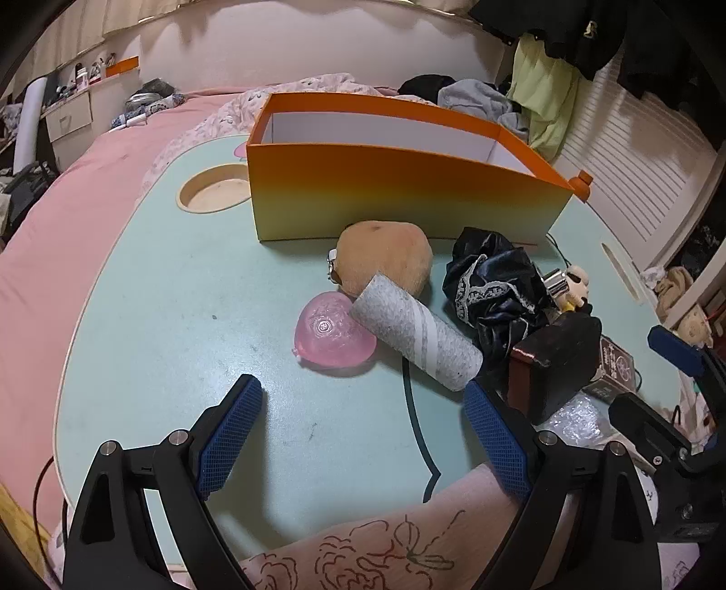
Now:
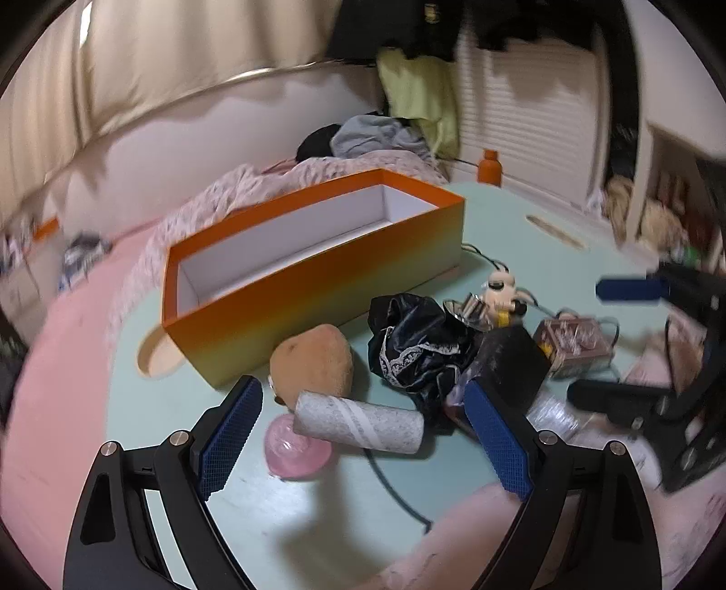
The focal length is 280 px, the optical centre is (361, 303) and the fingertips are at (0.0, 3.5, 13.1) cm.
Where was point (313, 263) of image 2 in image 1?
[423, 158]
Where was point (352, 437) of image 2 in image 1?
[412, 343]
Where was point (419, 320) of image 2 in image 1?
[512, 263]
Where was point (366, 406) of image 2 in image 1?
[436, 317]
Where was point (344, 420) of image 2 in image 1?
[414, 319]
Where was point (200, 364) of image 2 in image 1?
[261, 207]
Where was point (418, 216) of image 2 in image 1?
[531, 177]
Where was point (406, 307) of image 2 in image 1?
[501, 247]
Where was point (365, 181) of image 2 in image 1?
[481, 128]
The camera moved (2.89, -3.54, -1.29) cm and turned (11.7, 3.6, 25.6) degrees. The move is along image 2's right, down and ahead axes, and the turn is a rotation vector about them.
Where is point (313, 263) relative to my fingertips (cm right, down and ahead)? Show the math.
Same point in image 1: (423, 158)
Lens distortion: too large to triangulate
Estimated depth ≈ 17.2 cm
Right of the camera = (x - centre x) · depth / focal length = (313 - 361) · 17.2 / 280 = -2.9 cm
Down from the camera = (y - centre y) · depth / focal length = (263 - 303) · 17.2 / 280 = -2.5 cm
Offset = (right, down, depth) - fingertips = (-2.9, -2.5, 17.2) - (0.0, 3.5, 13.1) = (-2.9, -6.0, 4.1) cm
Between the fingers? no
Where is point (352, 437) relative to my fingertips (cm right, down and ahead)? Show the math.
Same point in image 1: (412, 343)
Lens distortion: small
Without the rotation = (412, 343) rotated by (-11.7, -3.6, -25.6) degrees = (422, 378)
Shift in x = 422 - 352 = 70 px
Pixels from centre = 422 - 361 = 61 px
Depth = (focal length · move right - pixels from centre · move ahead) / shift = (280 · 2.89 - 61 · (-1.29)) / 70 = (809.2 - (-78.69)) / 70 = 887.89 / 70 = 12.7 cm
Right of the camera ≈ -0.4 cm
Down from the camera ≈ 6.6 cm
Offset = (right, down, depth) - fingertips = (-0.4, 6.6, 12.7) - (0.0, 3.5, 13.1) = (-0.4, 3.1, -0.4) cm
Between the fingers? no
